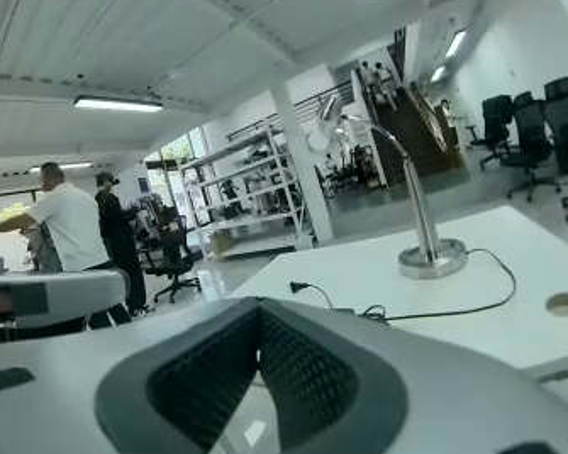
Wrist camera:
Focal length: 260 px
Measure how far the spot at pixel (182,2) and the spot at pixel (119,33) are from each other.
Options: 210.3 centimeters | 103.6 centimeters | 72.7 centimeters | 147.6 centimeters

72.7 centimeters

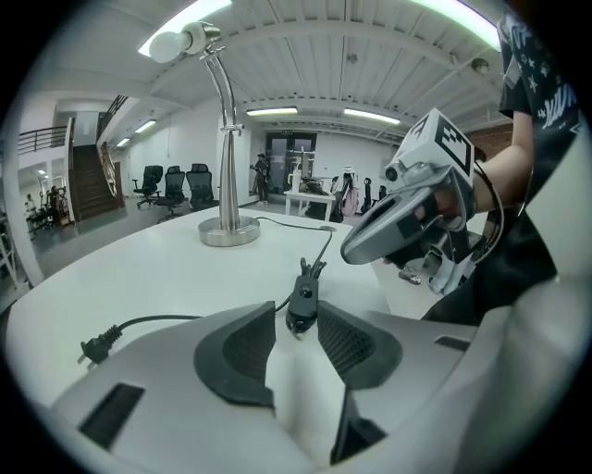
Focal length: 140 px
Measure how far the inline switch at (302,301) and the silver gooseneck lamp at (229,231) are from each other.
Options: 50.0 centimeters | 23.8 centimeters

23.8 centimeters

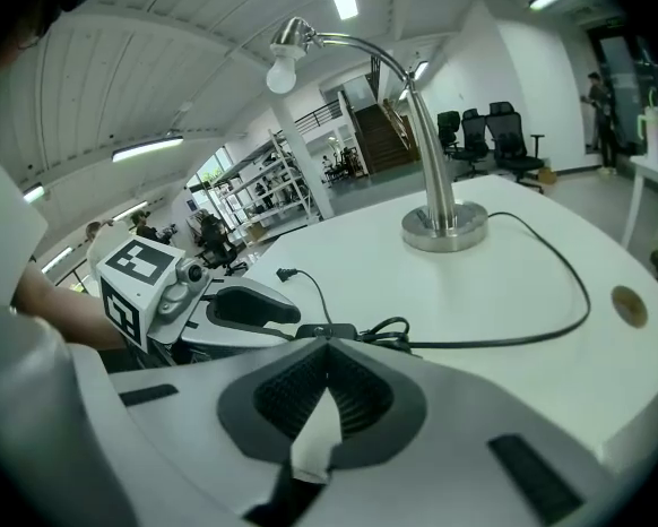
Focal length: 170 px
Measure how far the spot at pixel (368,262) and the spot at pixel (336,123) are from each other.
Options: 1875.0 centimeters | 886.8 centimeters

886.8 centimeters

